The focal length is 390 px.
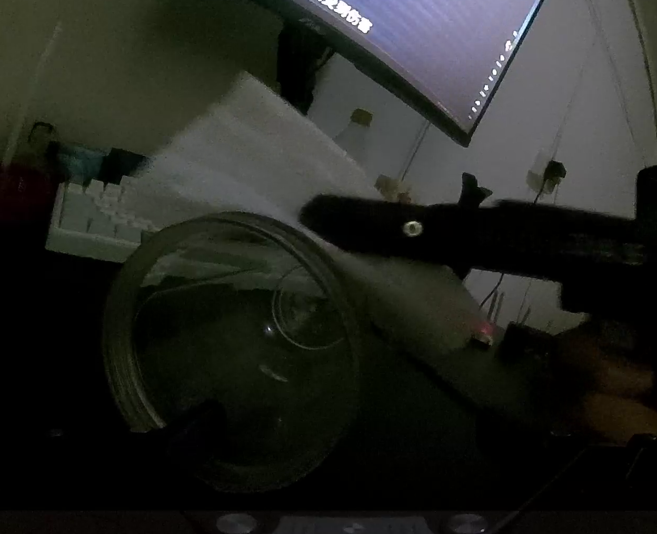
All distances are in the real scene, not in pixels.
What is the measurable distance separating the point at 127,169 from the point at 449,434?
41.9 cm

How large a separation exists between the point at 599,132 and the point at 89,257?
1519mm

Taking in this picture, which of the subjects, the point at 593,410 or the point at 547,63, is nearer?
the point at 593,410

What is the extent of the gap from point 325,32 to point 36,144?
38.4 cm

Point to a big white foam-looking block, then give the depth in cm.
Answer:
(262,151), 14.3 cm

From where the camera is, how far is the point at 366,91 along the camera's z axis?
0.67 metres

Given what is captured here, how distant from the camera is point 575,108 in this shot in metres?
0.98

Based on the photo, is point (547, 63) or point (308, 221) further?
point (547, 63)

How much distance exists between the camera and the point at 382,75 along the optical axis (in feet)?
1.30

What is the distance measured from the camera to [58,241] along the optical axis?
0.23m

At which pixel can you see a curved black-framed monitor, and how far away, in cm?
(409, 30), 38.2 cm

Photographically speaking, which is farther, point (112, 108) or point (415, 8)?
point (112, 108)

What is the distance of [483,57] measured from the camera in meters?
0.45

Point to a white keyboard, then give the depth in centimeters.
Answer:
[99,214], 27.5 centimeters

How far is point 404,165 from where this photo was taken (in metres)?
0.78

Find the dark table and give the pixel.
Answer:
[15,319]

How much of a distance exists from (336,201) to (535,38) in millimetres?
1014

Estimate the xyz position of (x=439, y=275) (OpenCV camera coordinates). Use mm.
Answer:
(37, 3, 128)

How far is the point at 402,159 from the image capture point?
773mm

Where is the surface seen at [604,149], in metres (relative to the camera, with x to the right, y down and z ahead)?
(1.031, -0.485, 1.174)

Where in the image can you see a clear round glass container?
(230, 351)

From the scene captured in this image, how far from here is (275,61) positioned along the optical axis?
55.7cm
